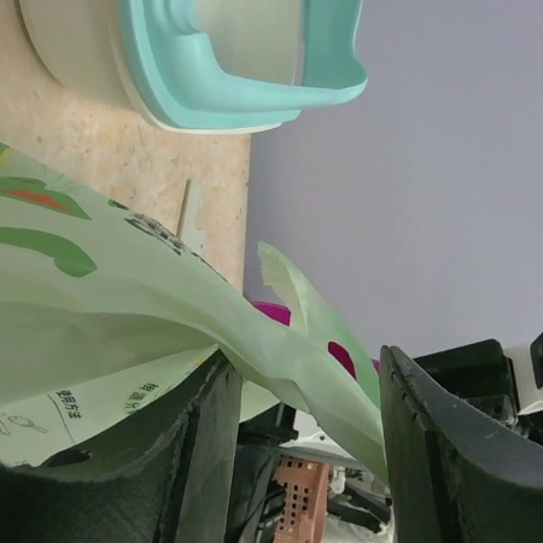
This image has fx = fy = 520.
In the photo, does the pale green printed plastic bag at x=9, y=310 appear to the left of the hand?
yes
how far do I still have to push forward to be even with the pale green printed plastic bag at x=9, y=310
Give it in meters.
approx. 0.017 m
